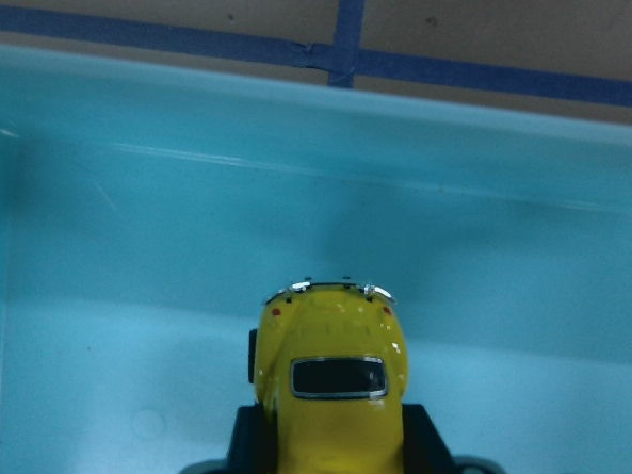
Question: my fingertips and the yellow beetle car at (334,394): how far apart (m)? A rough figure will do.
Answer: about 0.03 m

